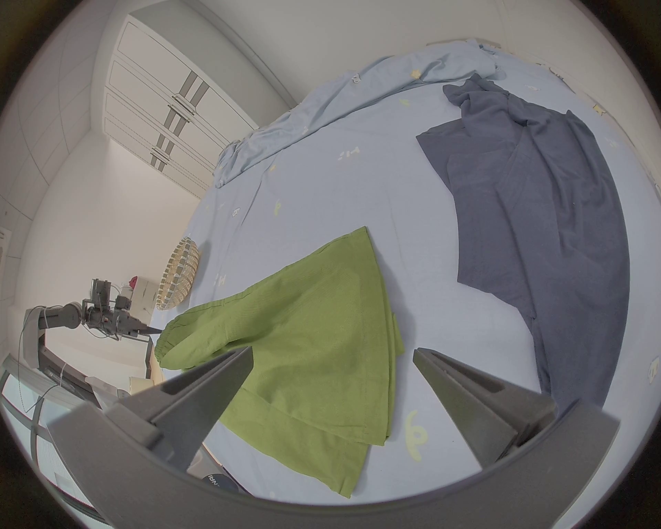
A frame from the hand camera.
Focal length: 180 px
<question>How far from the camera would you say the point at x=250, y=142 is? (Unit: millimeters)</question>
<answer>734 millimeters.</answer>
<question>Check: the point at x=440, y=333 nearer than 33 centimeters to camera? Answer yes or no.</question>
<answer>Yes</answer>
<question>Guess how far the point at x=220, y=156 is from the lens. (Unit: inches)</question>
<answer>Approximately 36.9 inches.</answer>
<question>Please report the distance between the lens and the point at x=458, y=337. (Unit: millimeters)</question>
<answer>It's about 137 millimeters away.</answer>
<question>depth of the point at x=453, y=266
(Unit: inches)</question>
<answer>Around 6.5 inches.</answer>
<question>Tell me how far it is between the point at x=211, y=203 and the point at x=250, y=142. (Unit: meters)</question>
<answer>I'd say 0.374 meters.</answer>
